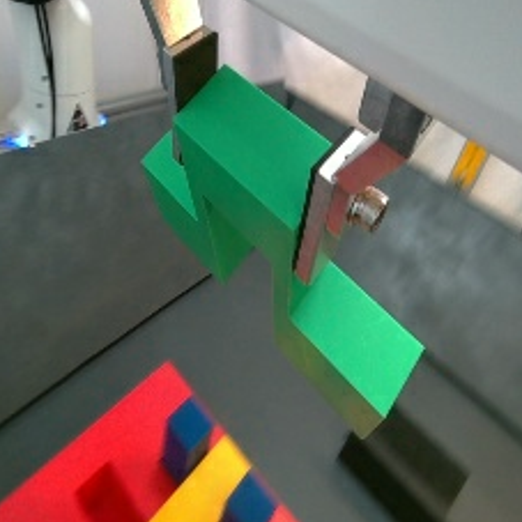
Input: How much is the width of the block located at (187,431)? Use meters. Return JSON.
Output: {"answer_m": 0.053}
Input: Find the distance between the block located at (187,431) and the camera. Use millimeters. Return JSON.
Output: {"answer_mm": 299}
